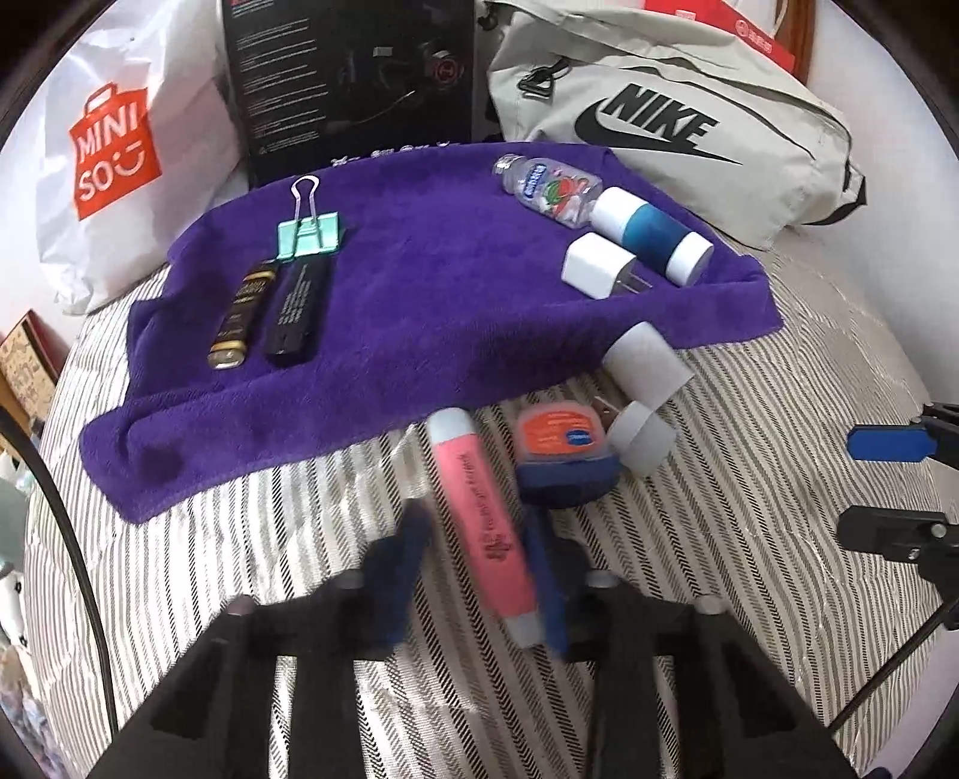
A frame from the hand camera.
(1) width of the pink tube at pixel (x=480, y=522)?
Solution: roughly 0.018 meters
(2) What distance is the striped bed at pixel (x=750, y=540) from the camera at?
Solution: roughly 0.117 meters
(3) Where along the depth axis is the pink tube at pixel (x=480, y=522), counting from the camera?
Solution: roughly 0.116 meters
